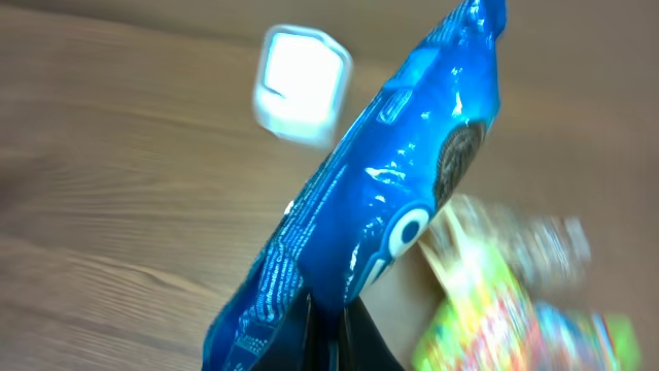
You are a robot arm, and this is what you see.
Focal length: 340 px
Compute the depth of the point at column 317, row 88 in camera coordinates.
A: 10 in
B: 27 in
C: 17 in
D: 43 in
C
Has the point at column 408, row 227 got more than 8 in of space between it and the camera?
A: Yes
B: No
B
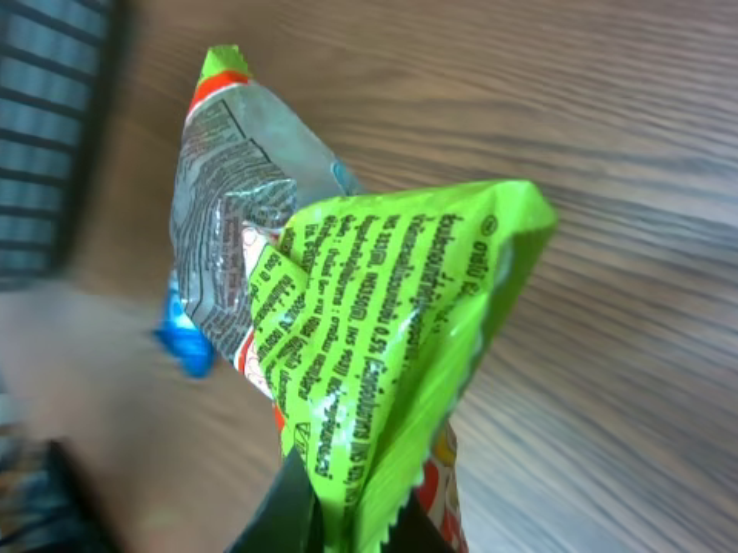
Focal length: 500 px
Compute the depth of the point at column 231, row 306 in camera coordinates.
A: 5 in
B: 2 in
A
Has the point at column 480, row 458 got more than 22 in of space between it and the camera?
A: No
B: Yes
A
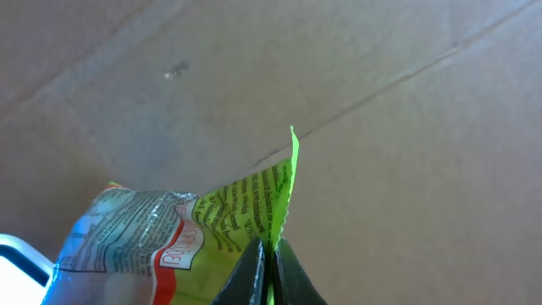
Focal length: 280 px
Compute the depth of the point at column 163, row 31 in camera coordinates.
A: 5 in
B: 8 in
B
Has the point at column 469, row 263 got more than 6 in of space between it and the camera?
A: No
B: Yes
B
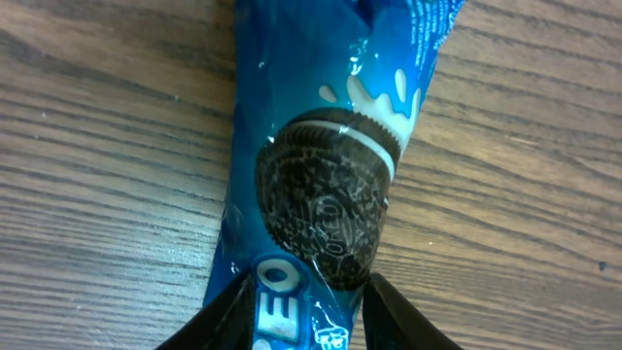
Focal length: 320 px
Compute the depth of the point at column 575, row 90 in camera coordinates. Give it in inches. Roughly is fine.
5 in
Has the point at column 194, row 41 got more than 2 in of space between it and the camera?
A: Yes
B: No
A
